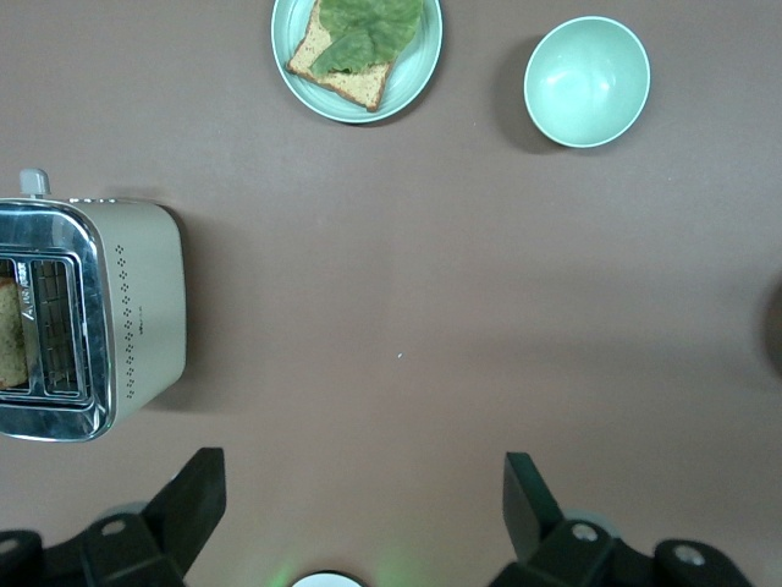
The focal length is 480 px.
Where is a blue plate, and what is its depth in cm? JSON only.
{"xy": [413, 67], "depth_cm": 55.6}
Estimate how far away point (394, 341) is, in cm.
63.3
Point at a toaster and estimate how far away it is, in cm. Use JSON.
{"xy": [93, 265], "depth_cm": 45.2}
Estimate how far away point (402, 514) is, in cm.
68.2
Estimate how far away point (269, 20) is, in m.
0.57
